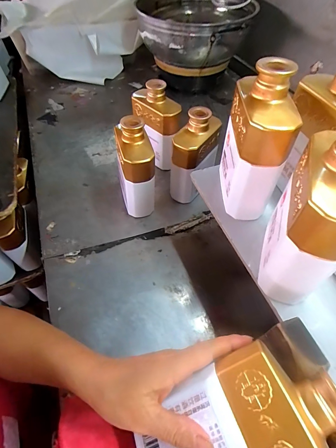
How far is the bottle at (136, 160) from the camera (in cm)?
46.2
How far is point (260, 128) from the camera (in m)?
0.273
